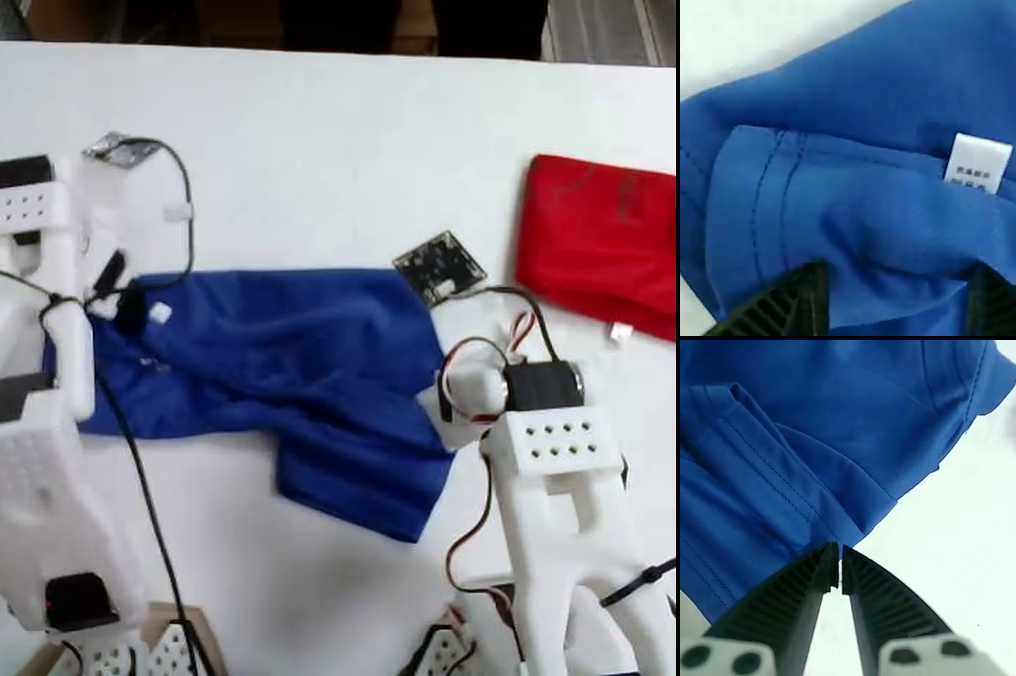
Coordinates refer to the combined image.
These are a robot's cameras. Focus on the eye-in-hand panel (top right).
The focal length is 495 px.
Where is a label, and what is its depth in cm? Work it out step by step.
Position in the image: (979, 163)
Edges: (950, 155), (1004, 170)
Size in the image = sqrt((1004 - 950)**2 + (170 - 155)**2) = 56 px
Physical size ~ 1.5 cm
Depth = focal length * physical size / size in the image = 495 * 1.5 / 56 = 13.3 cm
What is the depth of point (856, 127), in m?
0.131
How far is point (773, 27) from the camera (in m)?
0.125
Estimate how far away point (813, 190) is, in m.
0.129
